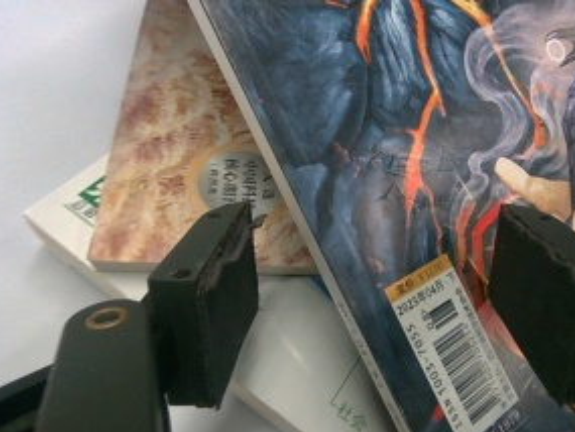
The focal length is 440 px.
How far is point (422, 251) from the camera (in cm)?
10.3
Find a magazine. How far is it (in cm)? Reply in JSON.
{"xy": [434, 110], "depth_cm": 10.8}
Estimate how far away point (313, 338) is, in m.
0.116
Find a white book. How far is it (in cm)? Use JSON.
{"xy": [301, 380], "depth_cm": 11.0}
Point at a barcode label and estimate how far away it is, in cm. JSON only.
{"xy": [428, 297], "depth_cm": 10.2}
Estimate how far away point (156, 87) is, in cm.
13.6
